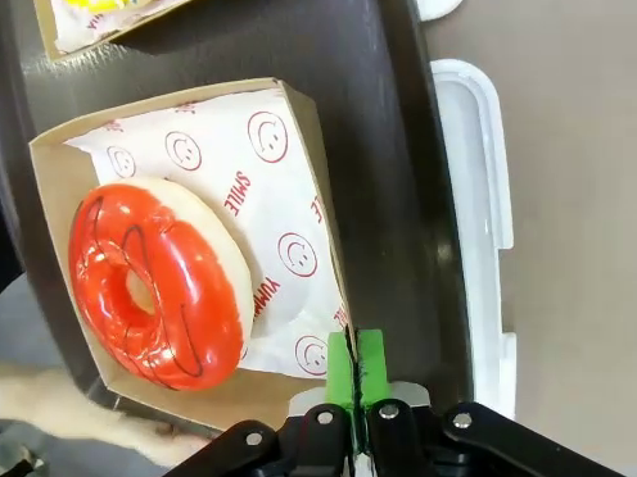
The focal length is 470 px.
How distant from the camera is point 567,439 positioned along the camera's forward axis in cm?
50.7

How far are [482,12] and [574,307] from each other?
12.31 inches

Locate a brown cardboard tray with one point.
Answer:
(256,398)

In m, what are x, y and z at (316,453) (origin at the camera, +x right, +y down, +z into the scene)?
(0.000, 0.046, 0.092)

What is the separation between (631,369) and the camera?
1.476ft

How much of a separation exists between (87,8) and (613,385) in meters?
0.62

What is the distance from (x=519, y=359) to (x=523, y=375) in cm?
2.4

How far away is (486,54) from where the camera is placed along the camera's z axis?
1.232 ft

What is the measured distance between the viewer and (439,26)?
0.38 metres

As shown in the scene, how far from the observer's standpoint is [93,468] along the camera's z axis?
2.59 metres

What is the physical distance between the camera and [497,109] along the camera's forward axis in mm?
371

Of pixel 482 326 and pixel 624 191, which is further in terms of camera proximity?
pixel 482 326

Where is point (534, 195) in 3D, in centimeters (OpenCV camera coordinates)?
(20.7, -4.0, 41.1)

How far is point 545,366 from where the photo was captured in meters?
0.48

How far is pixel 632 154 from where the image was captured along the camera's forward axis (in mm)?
369

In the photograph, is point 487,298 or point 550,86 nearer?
point 550,86

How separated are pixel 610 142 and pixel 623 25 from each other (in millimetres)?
113

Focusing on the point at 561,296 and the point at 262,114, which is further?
the point at 561,296
